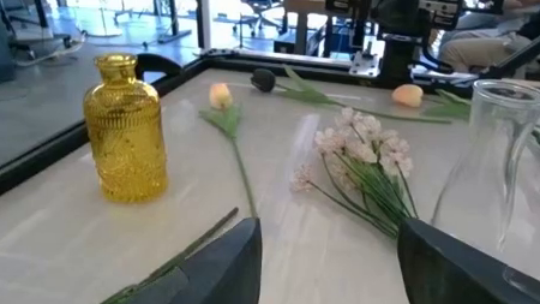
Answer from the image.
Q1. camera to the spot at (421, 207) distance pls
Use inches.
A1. 15.3 inches

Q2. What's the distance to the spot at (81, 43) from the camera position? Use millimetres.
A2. 4171 millimetres

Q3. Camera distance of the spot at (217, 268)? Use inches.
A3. 3.0 inches

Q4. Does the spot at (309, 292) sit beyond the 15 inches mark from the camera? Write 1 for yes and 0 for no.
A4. 0

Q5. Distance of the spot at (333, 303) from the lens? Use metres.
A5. 0.277 metres

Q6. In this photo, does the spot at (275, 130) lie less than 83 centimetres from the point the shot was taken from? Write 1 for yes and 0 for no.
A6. 1

